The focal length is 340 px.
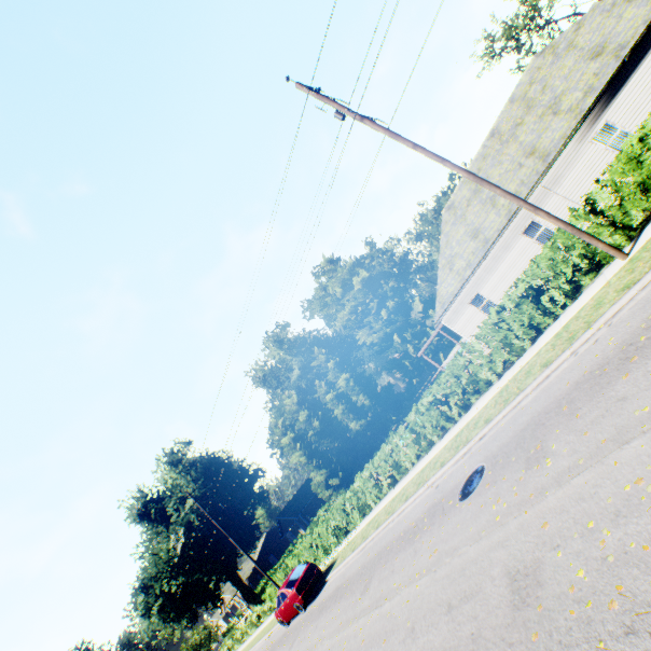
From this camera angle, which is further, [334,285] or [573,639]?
[334,285]

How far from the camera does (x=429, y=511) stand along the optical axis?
418 inches

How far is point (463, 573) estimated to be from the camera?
6.40 m

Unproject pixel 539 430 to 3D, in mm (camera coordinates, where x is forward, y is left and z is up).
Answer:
(7407, -4653, -2272)

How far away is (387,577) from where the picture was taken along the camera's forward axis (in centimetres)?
1015

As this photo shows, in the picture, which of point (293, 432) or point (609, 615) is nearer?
point (609, 615)

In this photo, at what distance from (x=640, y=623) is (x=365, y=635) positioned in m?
7.81

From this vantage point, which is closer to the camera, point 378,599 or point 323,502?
point 378,599

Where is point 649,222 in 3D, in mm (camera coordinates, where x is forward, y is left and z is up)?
(9323, -9030, 2867)

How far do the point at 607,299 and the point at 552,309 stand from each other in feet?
9.62

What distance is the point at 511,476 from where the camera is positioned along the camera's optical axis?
23.6 ft

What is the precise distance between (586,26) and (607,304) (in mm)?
17662

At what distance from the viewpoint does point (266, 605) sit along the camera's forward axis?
33066 millimetres

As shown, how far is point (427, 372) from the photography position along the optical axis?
67.2m

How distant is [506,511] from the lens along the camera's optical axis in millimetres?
6480

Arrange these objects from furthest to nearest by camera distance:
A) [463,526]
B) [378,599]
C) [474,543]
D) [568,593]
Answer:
1. [378,599]
2. [463,526]
3. [474,543]
4. [568,593]

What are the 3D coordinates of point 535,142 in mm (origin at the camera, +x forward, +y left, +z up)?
(18119, -11333, 9850)

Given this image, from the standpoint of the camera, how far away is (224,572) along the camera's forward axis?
43.9 m

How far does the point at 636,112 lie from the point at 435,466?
1782cm

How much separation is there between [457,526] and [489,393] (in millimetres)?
6162

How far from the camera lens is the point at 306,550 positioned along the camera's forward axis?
2471 centimetres

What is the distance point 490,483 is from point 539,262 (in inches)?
291

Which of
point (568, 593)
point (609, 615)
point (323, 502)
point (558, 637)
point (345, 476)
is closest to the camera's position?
point (609, 615)
